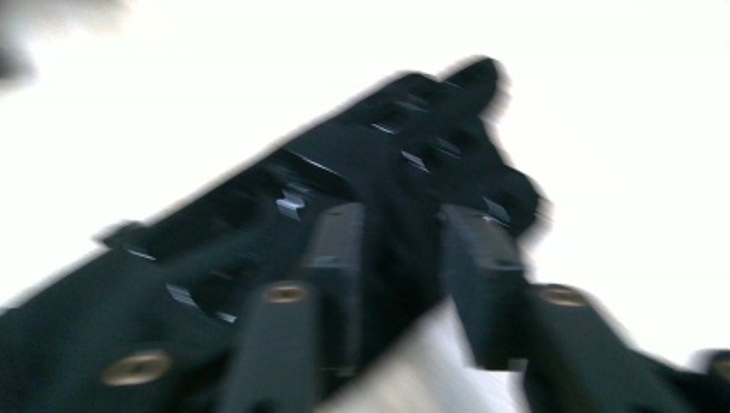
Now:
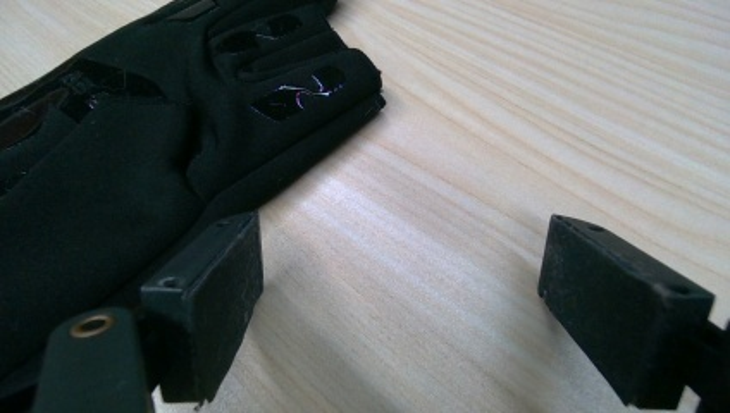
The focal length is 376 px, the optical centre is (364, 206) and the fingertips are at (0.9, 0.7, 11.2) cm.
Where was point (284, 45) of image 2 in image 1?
[465, 164]
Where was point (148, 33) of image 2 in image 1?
[347, 135]
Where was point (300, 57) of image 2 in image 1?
[478, 177]
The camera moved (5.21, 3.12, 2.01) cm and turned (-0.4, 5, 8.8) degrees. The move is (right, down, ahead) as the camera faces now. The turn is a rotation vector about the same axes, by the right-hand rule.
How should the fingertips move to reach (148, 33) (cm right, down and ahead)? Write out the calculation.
In image 1: (347, 135)
Lens distortion: small
Without the rotation = (347, 135) rotated by (0.4, -5, -8.8) degrees = (303, 138)
Shift in x = 303 - 148 = 155 px
Pixels from centre = 303 - 364 = -61 px
Depth = (focal length * move right - pixels from centre * move ahead) / shift = (376 * 5.21 - (-61) * 2.01) / 155 = (1958.96 - (-122.61)) / 155 = 2081.57 / 155 = 13.4 cm
Right of the camera = (x - centre x) * depth / focal length = (148 - 364) * 13.4 / 376 = -7.7 cm
Down from the camera = (y - centre y) * depth / focal length = (33 - 206) * 13.4 / 376 = -6.2 cm
From the fingertips = (right, down, depth) - fingertips = (-7.7, -6.2, 13.4) - (0.9, 0.7, 11.2) = (-8.6, -6.9, 2.2) cm
Would closing now pinch that exact spot? no
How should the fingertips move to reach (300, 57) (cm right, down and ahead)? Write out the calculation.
In image 1: (478, 177)
Lens distortion: small
Without the rotation = (478, 177) rotated by (0.4, -5, -8.8) degrees = (437, 161)
Shift in x = 437 - 300 = 137 px
Pixels from centre = 437 - 364 = 73 px
Depth = (focal length * move right - pixels from centre * move ahead) / shift = (376 * 5.21 - 73 * 2.01) / 137 = (1958.96 - 146.73) / 137 = 1812.23 / 137 = 13.2 cm
Right of the camera = (x - centre x) * depth / focal length = (300 - 364) * 13.2 / 376 = -2.2 cm
Down from the camera = (y - centre y) * depth / focal length = (57 - 206) * 13.2 / 376 = -5.2 cm
From the fingertips = (right, down, depth) - fingertips = (-2.2, -5.2, 13.2) - (0.9, 0.7, 11.2) = (-3.1, -5.9, 2.0) cm
Would closing now pinch that exact spot? no
